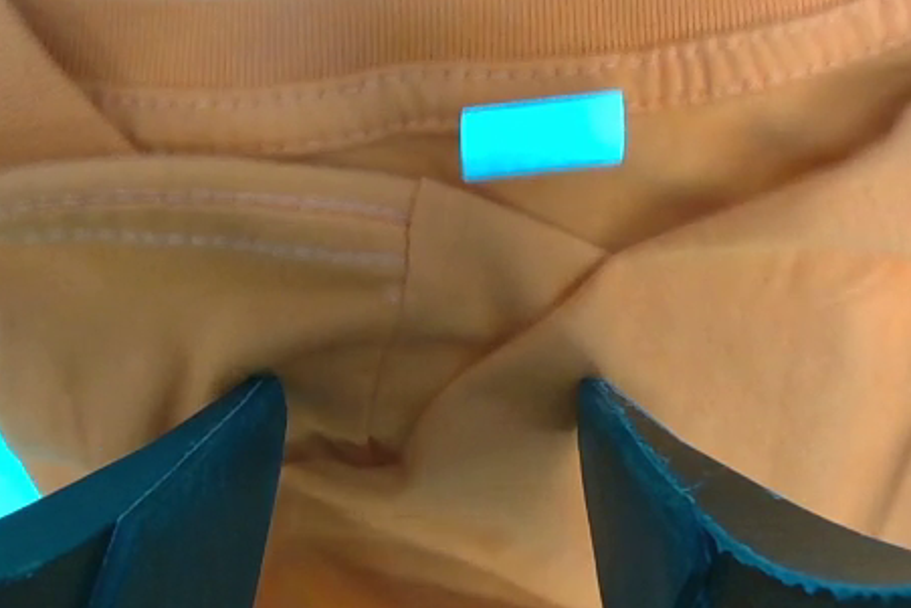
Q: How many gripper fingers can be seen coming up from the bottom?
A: Two
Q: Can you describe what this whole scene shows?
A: Orange-tan fabric, apparently a garment with a ribbed collar, fills most of the view in loose folds with visible stitching. A bright cyan rectangular label sits near the collar. Two dark teal gripper fingers reach in from the bottom and press against the cloth.
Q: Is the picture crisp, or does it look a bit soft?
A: A bit soft and blurry
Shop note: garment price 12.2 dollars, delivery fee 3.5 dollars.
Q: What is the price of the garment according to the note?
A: 12.2 dollars
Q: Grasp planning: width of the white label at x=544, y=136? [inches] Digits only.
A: 0.5
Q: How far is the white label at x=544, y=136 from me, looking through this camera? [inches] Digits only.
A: 5.2
